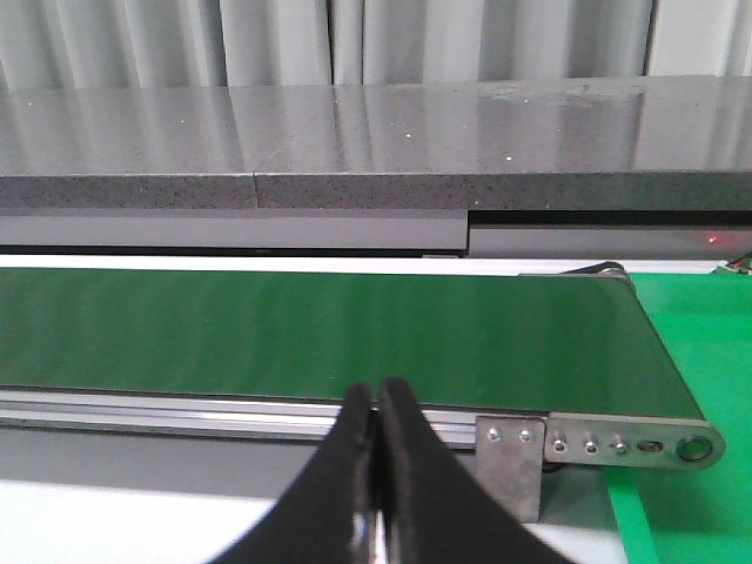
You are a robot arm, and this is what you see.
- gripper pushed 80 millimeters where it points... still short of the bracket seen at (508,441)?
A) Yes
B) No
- A)
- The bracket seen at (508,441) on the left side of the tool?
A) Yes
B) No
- B)
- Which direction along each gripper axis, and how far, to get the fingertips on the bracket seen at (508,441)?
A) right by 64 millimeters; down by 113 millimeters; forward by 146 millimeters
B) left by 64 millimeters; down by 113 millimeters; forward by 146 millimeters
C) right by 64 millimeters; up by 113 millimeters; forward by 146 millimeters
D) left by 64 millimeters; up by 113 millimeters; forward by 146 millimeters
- A)
